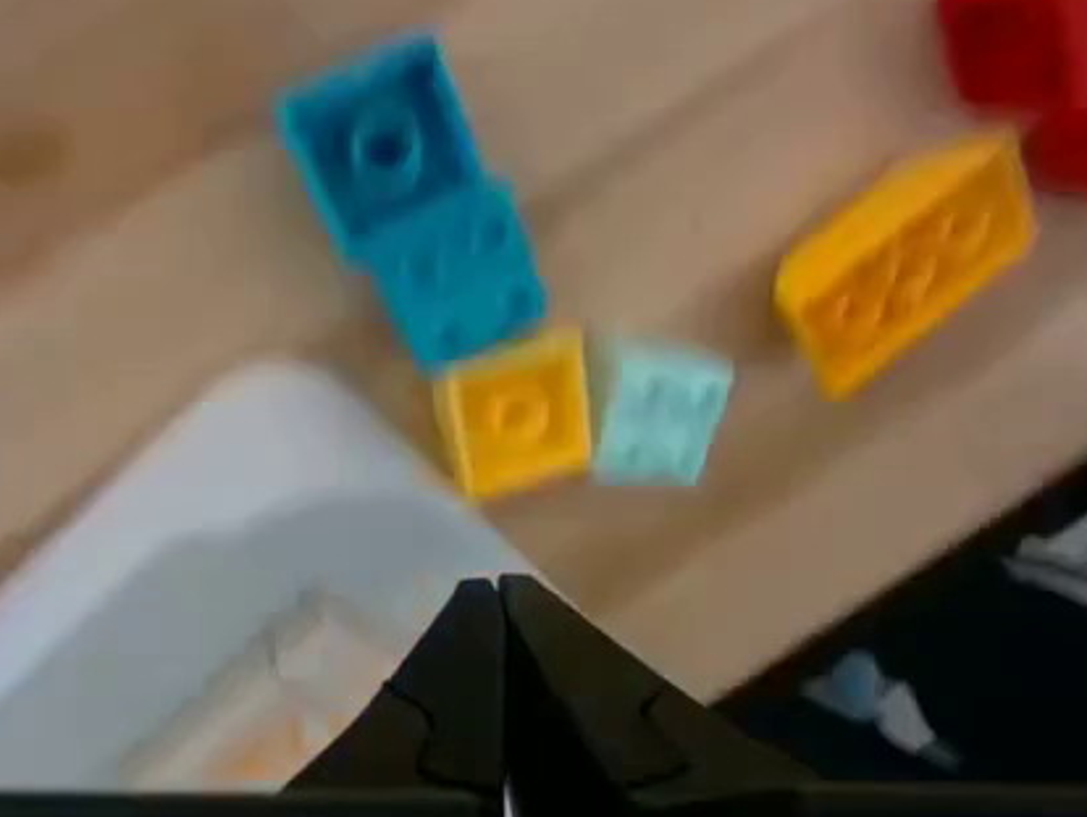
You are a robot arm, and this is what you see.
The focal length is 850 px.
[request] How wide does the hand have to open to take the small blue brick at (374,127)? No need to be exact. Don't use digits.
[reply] Three centimetres
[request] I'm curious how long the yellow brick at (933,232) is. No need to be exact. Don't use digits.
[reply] Seven centimetres
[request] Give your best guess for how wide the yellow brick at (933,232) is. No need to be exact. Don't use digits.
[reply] Four centimetres
